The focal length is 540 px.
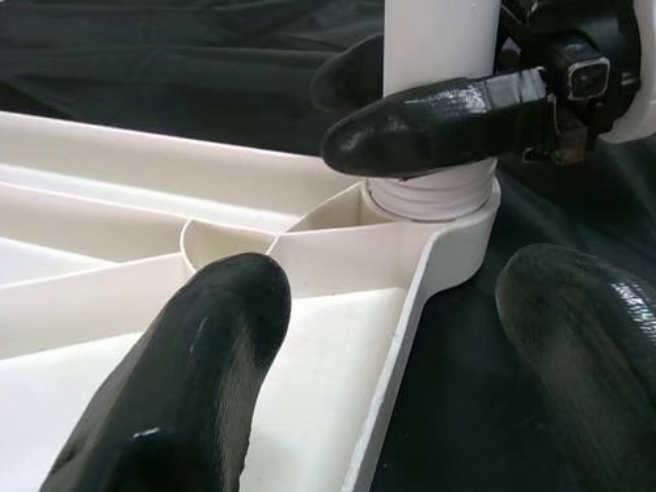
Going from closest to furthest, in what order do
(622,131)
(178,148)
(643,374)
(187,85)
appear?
(643,374) < (622,131) < (178,148) < (187,85)

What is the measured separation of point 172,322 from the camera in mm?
71

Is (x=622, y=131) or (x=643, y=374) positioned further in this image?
(x=622, y=131)

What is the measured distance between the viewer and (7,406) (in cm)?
17.6

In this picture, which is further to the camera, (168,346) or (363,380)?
(363,380)

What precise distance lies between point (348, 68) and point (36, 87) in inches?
10.23

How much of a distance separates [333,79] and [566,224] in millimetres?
137

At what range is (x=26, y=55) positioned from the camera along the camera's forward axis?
39.7cm

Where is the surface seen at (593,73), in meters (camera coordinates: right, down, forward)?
(0.077, -0.050, 0.150)

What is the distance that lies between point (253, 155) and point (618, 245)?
18.0cm

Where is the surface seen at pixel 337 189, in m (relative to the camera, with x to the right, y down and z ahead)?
(0.004, -0.024, 0.226)

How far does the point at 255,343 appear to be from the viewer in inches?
3.26

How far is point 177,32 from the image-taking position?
19.69 inches

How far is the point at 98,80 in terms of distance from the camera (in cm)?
38.1

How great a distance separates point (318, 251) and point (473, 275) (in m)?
0.080

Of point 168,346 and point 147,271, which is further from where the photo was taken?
point 147,271

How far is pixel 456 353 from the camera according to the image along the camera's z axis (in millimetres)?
207

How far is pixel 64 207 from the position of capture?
22.4 centimetres

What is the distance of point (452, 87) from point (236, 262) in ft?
0.317

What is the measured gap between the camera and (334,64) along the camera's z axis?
0.218 meters

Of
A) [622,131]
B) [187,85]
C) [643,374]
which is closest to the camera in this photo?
[643,374]

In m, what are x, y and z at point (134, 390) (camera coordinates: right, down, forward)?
(-0.022, 0.017, 0.061)

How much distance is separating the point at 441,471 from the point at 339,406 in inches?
1.61
